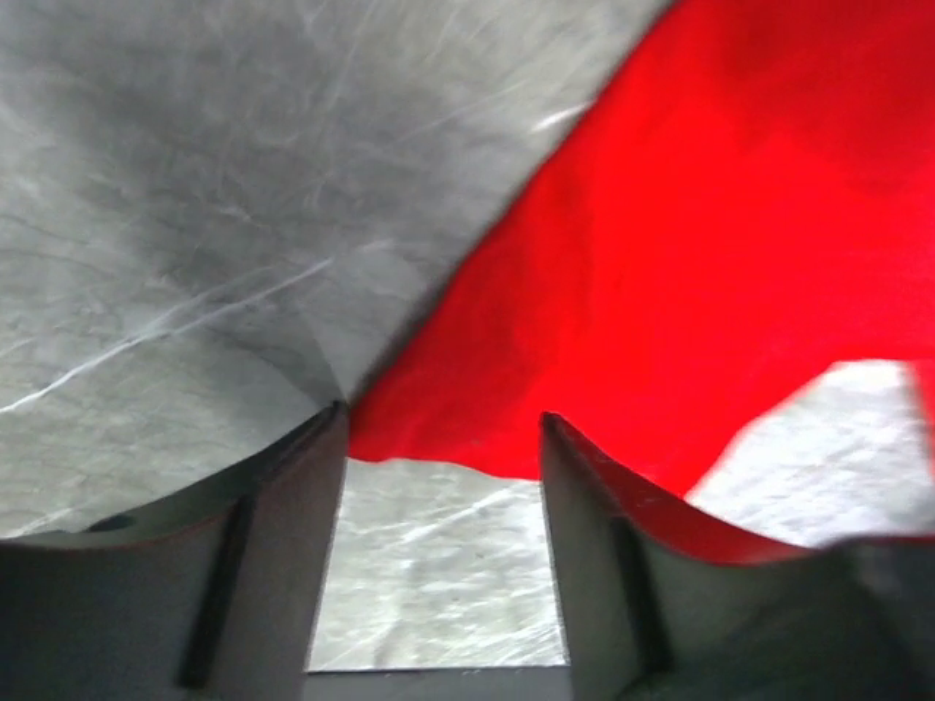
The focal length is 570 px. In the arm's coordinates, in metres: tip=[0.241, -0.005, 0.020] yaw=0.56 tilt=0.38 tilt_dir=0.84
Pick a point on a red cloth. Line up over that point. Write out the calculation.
Red cloth: at (722, 240)
Where the gripper would land: (431, 397)
Gap right in the image ≈ 0.080 m
Gap up in the image ≈ 0.035 m
Image right, in the arm's axes = (cos(yaw), sin(yaw)) = (cos(0.56), sin(0.56)) = (0.847, 0.531)
Image up, in the arm's axes = (-sin(yaw), cos(yaw)) = (-0.531, 0.847)
Move = gap right × image right + gap up × image up = 0.080 × (0.847, 0.531) + 0.035 × (-0.531, 0.847) = (0.049, 0.072) m
Target = tip + move = (0.241, -0.005) + (0.049, 0.072) = (0.290, 0.067) m
Distance to move = √(0.049² + 0.072²) = 0.087 m
Lined up to begin with (within 0.02 m)? 0.087 ≥ 0.02, so no
